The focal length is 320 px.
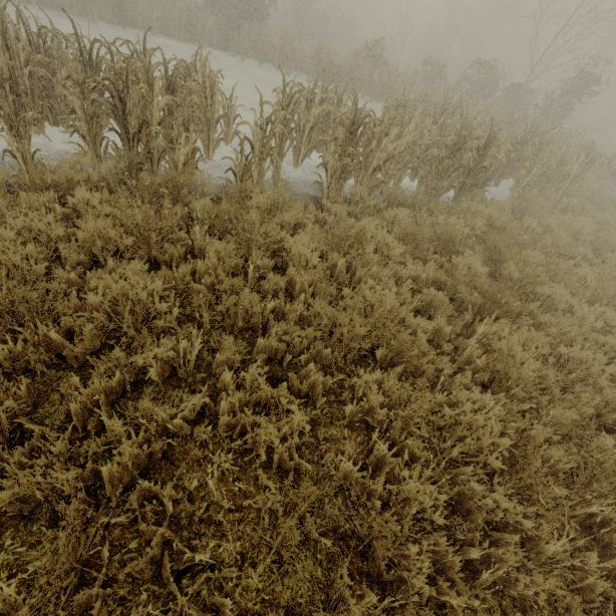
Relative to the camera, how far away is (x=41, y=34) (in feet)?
19.0

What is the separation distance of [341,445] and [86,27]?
21.7 meters

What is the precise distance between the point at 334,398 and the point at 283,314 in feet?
3.89

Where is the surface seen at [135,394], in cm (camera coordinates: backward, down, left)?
(-293, 80, 158)

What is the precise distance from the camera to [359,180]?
645cm

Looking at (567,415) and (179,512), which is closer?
(179,512)

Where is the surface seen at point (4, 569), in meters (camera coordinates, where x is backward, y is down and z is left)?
(-1.95, 1.60, 1.86)

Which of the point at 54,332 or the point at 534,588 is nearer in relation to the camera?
the point at 534,588

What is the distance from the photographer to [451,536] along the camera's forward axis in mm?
2669

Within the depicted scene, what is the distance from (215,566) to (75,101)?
7.51 metres

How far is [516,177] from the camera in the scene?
444 inches

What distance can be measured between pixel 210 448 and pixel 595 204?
1412 centimetres

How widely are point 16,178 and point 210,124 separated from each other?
379 centimetres

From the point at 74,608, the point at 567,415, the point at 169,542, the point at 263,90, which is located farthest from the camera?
the point at 263,90

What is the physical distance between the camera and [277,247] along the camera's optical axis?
5000 mm

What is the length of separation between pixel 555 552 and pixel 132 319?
4182mm

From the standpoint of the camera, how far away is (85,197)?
4.15 metres

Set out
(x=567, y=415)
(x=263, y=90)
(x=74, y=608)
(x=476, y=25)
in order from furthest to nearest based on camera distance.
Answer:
(x=476, y=25)
(x=263, y=90)
(x=567, y=415)
(x=74, y=608)

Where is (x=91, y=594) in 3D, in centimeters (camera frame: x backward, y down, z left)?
(-184, 165, 125)

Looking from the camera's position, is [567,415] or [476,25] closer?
[567,415]

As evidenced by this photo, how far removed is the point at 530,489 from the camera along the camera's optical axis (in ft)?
9.37

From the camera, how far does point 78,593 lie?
195 centimetres

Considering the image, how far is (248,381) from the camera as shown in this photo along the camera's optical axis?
10.2 ft
